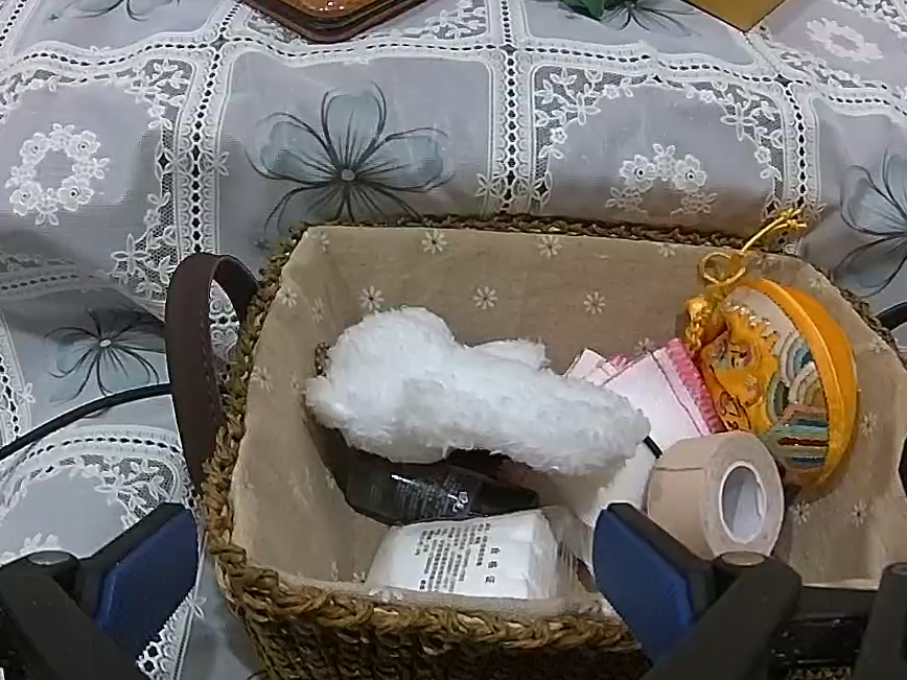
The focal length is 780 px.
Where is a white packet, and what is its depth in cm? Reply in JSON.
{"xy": [478, 559], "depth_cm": 22.9}
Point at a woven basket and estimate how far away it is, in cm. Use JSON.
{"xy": [394, 658], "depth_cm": 16.8}
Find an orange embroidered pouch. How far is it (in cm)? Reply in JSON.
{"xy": [791, 376], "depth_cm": 23.9}
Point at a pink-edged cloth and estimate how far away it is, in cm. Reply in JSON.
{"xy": [655, 381], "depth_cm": 28.0}
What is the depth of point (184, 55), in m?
0.307
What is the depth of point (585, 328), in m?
0.316
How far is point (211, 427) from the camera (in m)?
0.200
